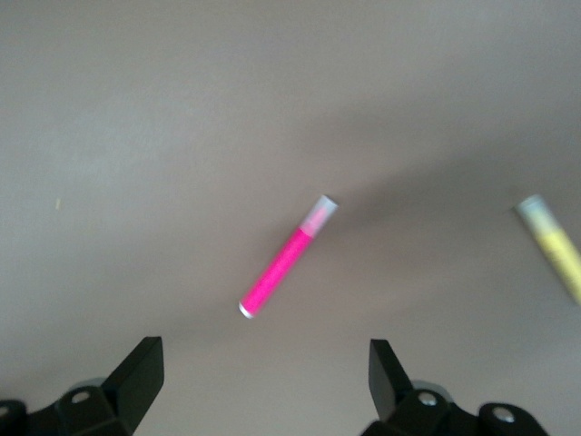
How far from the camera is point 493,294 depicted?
336 millimetres

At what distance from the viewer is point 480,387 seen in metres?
0.364

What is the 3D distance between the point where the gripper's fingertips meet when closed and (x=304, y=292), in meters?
0.169

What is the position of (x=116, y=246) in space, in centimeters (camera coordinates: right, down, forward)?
(-15.9, 2.5, 31.6)

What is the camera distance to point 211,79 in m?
0.280

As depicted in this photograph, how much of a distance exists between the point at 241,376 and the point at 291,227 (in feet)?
0.544

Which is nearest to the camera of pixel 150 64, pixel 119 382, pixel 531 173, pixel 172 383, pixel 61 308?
pixel 119 382

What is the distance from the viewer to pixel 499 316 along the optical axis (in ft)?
1.122

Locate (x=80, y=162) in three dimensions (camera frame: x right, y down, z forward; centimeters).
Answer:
(-18.0, -4.9, 29.6)

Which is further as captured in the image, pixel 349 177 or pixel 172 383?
pixel 172 383

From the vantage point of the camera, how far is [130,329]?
339mm

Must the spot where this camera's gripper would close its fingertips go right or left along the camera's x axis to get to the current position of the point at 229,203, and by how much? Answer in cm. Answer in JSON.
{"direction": "left", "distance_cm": 4.5}

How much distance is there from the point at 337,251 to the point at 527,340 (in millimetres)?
218

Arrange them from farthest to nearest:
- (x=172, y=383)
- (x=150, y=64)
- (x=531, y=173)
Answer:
(x=172, y=383) → (x=531, y=173) → (x=150, y=64)

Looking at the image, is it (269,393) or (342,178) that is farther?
(269,393)

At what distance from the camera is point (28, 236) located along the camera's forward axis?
31.2 cm

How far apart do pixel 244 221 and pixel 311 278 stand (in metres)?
0.082

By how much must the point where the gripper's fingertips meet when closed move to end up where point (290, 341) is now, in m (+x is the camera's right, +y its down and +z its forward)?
(0.009, 0.060, 0.182)

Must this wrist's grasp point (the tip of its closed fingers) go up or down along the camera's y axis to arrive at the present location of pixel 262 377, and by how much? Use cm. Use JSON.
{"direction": "down", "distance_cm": 10.1}

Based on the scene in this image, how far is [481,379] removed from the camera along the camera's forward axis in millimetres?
361

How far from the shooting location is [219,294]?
0.331 m

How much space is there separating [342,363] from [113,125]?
306 millimetres

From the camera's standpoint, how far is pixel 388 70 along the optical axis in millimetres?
280

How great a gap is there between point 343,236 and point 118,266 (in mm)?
208

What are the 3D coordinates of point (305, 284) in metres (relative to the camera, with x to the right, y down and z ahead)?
(0.012, 0.061, 0.330)

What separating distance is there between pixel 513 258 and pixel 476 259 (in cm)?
3.5
